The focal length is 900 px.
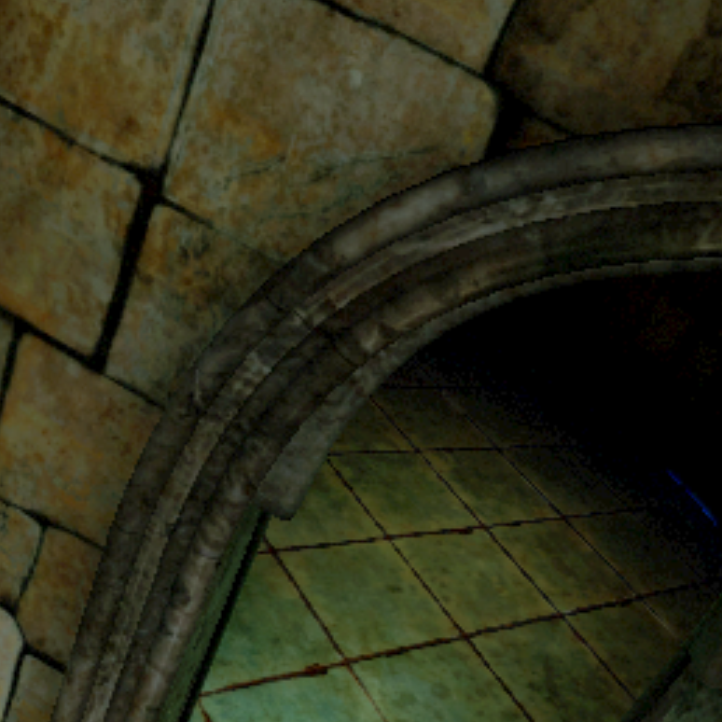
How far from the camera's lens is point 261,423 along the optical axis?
198 cm

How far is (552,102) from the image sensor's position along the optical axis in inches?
67.6

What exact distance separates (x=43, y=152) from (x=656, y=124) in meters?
1.26

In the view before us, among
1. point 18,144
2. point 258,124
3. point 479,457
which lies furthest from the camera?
point 479,457

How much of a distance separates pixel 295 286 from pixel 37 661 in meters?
1.38

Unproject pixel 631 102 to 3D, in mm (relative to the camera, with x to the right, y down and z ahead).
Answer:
(488, -446, 1692)

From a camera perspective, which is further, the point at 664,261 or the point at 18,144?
the point at 18,144

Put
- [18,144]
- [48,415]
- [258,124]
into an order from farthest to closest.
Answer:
1. [48,415]
2. [18,144]
3. [258,124]

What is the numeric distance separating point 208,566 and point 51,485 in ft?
1.52

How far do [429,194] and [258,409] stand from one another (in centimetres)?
61

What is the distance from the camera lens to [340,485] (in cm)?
766

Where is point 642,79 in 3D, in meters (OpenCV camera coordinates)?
(0.50, -0.48, 1.68)

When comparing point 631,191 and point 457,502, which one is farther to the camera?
point 457,502

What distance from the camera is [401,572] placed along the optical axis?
22.6 feet

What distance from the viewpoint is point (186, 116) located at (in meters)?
1.93

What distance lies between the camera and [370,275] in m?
1.82

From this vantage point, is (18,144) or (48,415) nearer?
(18,144)

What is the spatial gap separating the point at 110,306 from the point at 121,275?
0.26 feet

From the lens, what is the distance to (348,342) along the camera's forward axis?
1.88 m

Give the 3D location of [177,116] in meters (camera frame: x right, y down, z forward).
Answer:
(-0.36, -0.47, 1.93)

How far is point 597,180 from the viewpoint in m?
1.67

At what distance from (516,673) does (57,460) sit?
4.96m

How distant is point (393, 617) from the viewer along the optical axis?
251 inches
